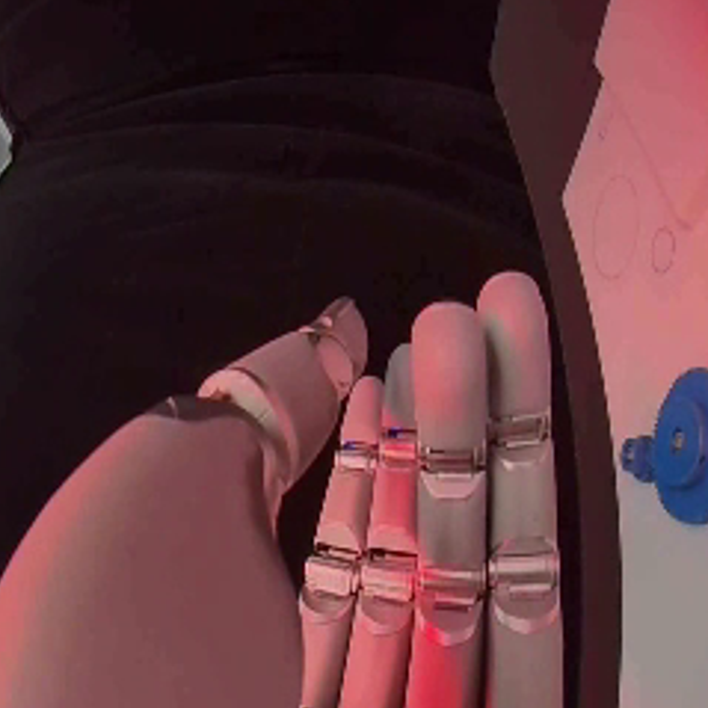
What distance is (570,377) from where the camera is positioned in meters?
0.342

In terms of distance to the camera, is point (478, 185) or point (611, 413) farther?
point (478, 185)

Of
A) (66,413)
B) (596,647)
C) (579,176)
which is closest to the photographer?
(596,647)

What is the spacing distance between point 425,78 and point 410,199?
419mm

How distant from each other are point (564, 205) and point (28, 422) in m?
0.919

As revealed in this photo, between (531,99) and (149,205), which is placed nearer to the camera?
(531,99)

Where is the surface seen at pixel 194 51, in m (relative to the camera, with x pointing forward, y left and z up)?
(1.106, 0.438, 0.783)

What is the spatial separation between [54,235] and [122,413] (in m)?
0.612

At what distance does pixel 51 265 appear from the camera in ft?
2.799

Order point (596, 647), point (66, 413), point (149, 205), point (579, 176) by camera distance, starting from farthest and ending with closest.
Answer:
point (149, 205) → point (66, 413) → point (579, 176) → point (596, 647)

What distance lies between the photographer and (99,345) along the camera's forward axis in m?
0.709

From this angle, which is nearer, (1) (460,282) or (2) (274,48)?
(1) (460,282)

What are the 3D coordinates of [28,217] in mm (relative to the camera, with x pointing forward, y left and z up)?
(986, 969, 413)

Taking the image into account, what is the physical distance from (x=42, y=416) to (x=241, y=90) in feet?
3.003

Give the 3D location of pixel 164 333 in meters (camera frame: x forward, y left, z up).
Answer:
(0.708, 0.351, 0.043)

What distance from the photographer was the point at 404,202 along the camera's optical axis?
83.9 centimetres

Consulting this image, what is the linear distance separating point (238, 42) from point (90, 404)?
944mm

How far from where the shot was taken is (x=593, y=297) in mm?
303

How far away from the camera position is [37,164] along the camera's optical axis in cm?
114.3

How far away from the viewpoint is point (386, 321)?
0.700m

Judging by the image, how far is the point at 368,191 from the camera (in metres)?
0.858

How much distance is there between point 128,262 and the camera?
0.814 metres

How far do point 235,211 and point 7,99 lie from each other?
1.340 meters
